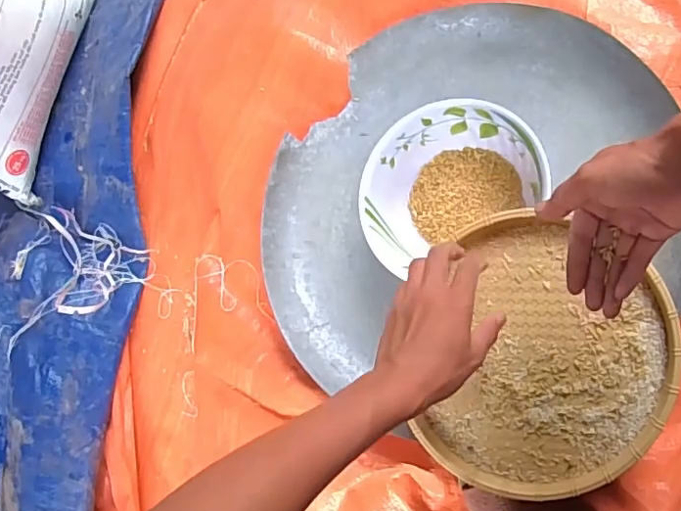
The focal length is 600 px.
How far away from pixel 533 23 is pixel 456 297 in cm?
35.0

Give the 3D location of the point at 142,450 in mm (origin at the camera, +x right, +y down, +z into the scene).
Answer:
(-315, 289, 865)

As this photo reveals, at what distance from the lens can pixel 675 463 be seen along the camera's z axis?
518mm

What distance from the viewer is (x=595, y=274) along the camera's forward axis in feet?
1.35

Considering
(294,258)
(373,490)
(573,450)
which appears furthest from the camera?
(294,258)

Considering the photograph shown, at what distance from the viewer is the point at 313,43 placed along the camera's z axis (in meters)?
0.76

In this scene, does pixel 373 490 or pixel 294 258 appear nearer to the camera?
pixel 373 490

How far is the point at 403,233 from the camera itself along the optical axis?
0.66m

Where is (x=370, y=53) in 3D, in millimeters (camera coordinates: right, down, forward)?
(30, -245, 701)

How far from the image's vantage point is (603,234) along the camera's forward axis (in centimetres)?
40.9

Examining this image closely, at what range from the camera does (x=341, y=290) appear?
0.71 m

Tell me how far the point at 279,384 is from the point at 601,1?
0.59 metres

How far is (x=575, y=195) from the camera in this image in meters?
0.38

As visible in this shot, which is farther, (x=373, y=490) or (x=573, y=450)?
(x=373, y=490)

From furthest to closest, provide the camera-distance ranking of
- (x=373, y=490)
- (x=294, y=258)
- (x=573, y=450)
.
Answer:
(x=294, y=258), (x=373, y=490), (x=573, y=450)

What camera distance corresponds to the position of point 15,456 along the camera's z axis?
0.80m

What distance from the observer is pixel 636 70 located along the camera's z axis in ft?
1.85

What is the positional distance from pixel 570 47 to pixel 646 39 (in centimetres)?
9.1

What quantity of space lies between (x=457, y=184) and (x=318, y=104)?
8.62 inches

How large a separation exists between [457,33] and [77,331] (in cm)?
67.6

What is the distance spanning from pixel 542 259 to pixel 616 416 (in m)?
0.16

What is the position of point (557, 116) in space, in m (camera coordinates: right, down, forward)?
(0.236, -0.161, 0.632)
